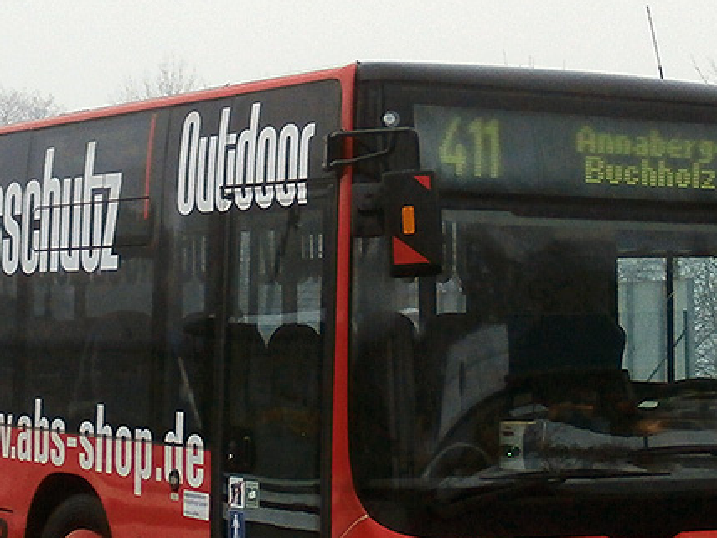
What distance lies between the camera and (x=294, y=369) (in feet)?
24.6

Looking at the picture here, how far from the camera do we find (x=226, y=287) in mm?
8065

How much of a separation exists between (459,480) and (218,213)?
188cm

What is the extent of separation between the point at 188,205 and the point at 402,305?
1.71 metres

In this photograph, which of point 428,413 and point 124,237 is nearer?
point 428,413

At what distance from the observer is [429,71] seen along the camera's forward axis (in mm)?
7362

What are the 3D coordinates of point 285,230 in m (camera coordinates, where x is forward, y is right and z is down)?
(7.69, -0.30, -0.16)

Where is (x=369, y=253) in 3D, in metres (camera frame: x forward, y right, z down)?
(7.16, 0.04, -0.06)

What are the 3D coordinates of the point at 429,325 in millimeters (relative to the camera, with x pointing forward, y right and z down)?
(7096, 269, 216)

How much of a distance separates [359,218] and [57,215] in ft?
9.48

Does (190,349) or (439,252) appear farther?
(190,349)

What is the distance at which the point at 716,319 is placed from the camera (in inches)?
299

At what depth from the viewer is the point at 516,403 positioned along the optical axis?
7.12 metres

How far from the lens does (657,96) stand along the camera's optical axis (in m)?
7.74

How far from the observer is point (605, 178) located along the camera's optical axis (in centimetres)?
749

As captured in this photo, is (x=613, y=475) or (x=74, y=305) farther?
(x=74, y=305)

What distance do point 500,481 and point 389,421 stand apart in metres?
0.47

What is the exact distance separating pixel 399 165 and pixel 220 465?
66.0 inches

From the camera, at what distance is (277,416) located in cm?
759

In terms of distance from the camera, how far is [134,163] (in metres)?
8.98

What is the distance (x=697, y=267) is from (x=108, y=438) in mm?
2986
